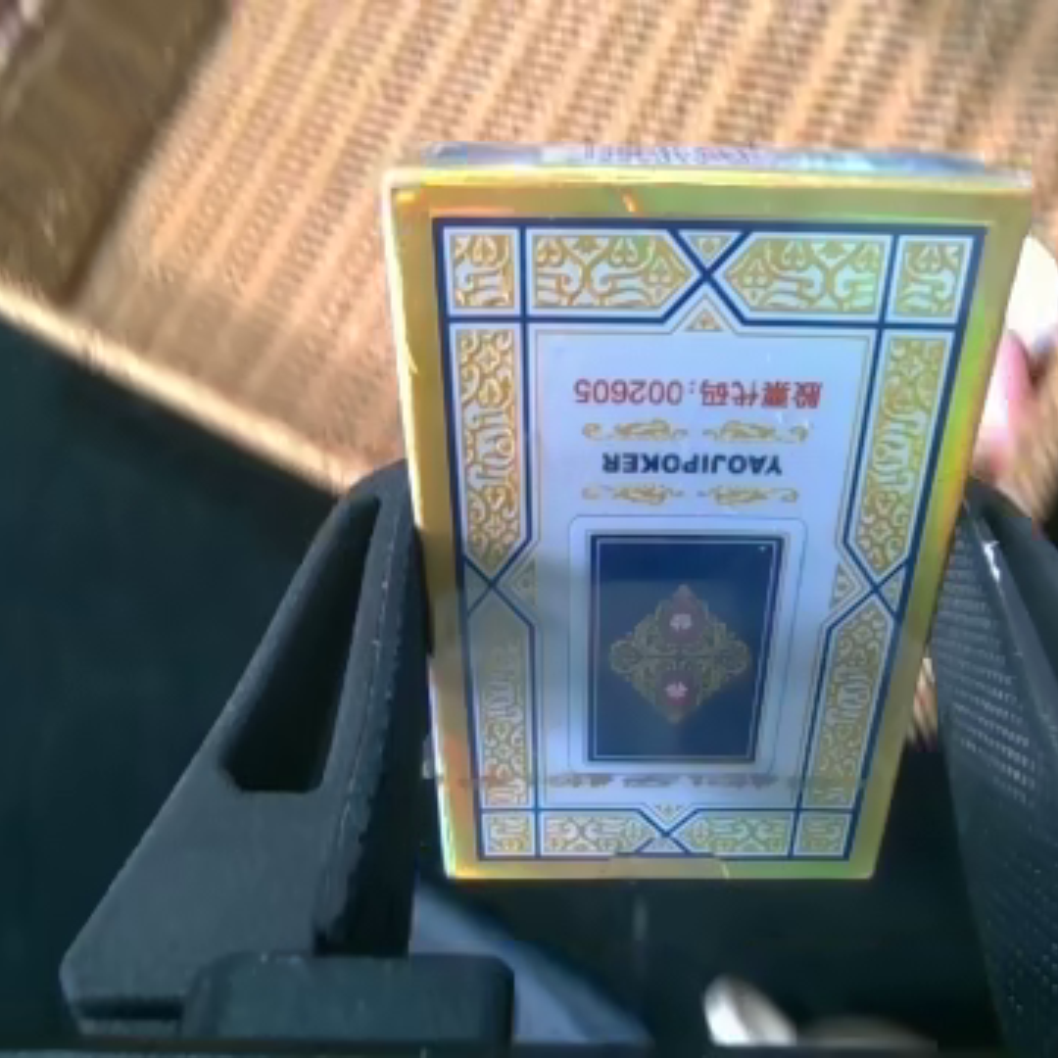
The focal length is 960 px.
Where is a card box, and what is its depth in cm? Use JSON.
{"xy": [695, 530], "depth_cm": 11.8}
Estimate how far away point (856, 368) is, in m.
0.107
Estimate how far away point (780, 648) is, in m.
0.127
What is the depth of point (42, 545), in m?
0.368
